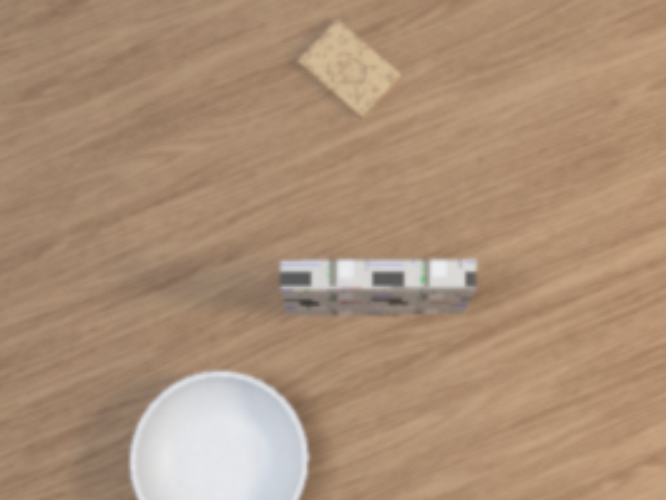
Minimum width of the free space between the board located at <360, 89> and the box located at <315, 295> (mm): 130
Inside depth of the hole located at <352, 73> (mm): 4
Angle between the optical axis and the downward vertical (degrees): 13
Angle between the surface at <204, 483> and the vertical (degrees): 90
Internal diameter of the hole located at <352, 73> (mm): 22
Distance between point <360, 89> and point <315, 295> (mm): 185
